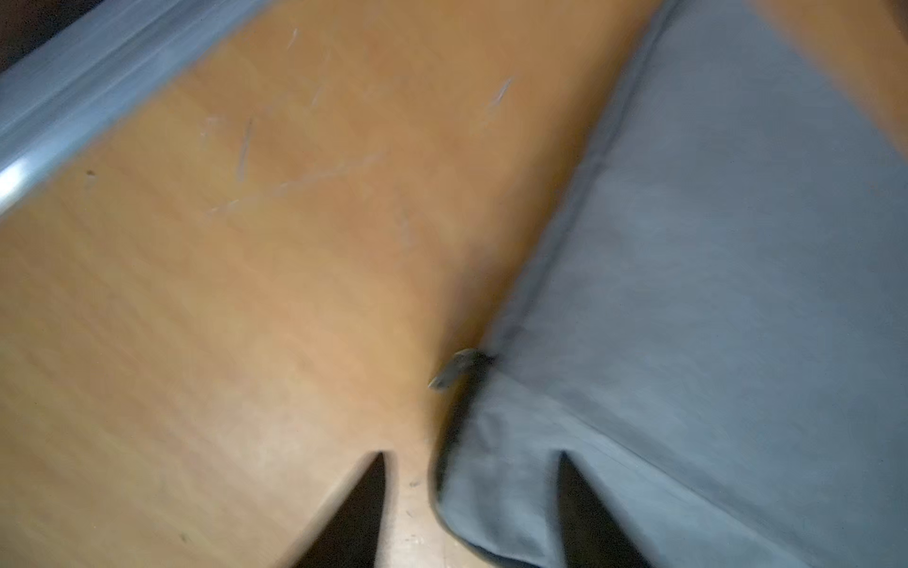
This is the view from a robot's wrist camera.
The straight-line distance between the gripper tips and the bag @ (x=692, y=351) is 141 mm.
